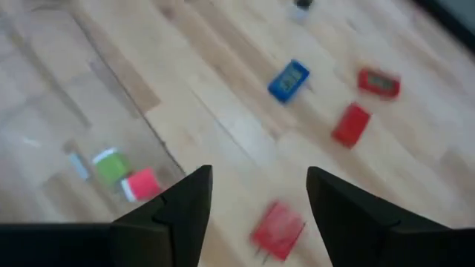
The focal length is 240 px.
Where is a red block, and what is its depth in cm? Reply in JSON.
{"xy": [278, 227], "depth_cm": 28.8}
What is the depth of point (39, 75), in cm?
32.3
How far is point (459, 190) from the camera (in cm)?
36.0
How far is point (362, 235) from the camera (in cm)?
6.7
